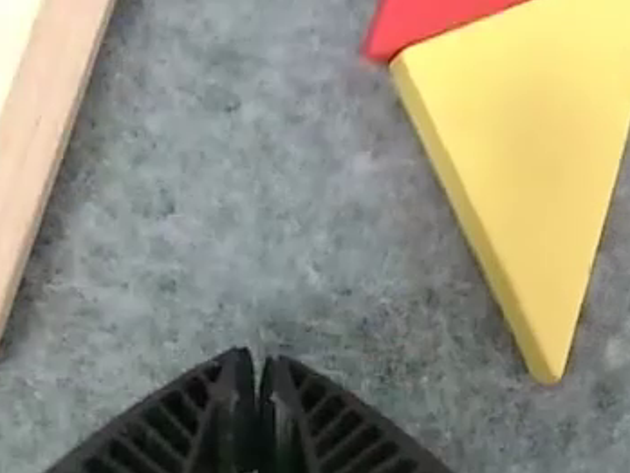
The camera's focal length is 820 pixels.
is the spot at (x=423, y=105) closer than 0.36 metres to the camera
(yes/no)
Yes.

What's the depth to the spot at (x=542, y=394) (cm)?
Looks like 15.9 centimetres.

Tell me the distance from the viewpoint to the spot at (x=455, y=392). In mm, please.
Estimated at 154 millimetres.

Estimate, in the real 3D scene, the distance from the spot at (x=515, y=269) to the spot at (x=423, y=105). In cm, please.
The distance is about 3.5 centimetres.

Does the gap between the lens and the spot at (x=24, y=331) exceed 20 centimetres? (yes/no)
No.

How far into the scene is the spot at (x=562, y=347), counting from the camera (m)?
Roughly 0.154 metres.

